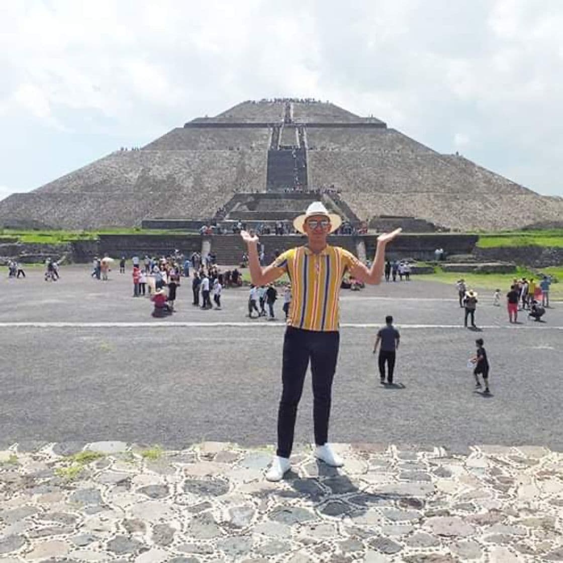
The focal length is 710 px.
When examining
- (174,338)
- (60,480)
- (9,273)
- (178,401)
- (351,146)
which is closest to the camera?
(60,480)

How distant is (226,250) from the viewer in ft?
117

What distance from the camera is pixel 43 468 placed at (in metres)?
5.06

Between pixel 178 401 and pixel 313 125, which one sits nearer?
pixel 178 401

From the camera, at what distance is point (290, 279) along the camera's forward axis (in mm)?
4828

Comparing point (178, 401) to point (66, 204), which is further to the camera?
point (66, 204)

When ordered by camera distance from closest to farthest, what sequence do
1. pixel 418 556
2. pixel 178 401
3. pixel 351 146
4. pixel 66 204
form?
pixel 418 556 → pixel 178 401 → pixel 66 204 → pixel 351 146

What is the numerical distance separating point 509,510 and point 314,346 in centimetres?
159

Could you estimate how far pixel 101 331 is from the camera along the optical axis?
13719 millimetres

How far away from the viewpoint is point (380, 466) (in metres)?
5.14

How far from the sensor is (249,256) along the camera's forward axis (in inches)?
194

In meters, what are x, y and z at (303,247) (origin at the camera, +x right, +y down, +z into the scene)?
(0.15, -0.24, 4.82)

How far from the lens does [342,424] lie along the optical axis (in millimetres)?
7219

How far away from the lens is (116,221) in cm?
5094

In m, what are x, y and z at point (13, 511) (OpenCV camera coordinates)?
(-1.64, 1.40, 4.30)

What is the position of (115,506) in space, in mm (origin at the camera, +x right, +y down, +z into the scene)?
(-1031, 1396, 4379)

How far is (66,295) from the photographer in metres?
20.8

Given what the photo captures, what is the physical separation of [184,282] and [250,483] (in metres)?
21.9

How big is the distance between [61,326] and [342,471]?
409 inches

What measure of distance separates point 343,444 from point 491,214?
48899mm

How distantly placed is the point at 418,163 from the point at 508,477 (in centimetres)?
6089

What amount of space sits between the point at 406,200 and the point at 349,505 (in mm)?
50111

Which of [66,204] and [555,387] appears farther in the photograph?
[66,204]
